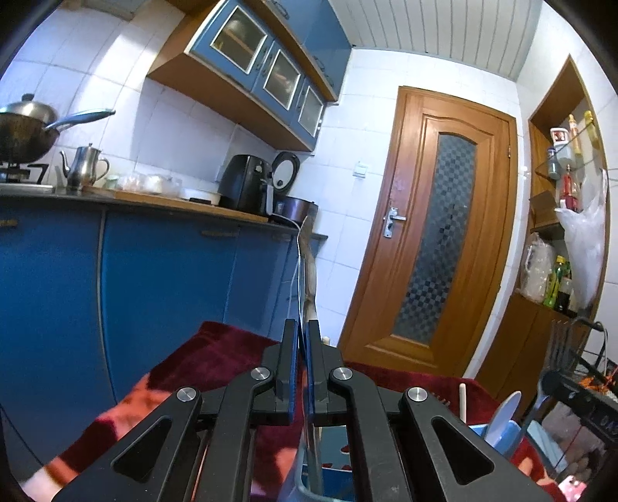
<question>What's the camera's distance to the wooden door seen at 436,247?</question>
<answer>120.1 centimetres.</answer>
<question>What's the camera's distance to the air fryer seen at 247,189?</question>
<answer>101.4 centimetres.</answer>
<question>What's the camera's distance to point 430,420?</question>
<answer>5.1 centimetres.</answer>
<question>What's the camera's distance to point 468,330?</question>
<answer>112.5 centimetres.</answer>
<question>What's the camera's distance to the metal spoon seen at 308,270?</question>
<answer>13.7 centimetres.</answer>
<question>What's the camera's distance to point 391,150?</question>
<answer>126.1 centimetres.</answer>
